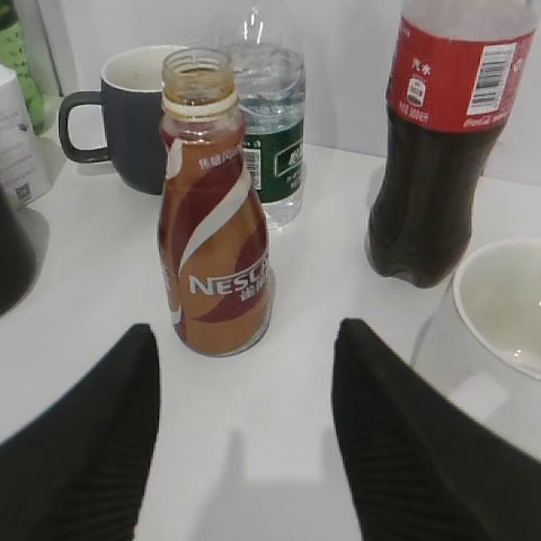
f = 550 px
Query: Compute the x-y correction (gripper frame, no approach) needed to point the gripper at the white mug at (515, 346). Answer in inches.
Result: right 5.5 in and down 3.6 in
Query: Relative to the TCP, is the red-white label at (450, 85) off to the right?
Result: yes
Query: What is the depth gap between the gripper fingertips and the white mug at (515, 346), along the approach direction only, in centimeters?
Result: ~13.7 cm
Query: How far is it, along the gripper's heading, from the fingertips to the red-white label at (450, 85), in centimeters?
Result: ~16.9 cm
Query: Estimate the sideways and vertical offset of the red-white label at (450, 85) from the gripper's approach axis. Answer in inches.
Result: right 3.9 in and up 1.4 in
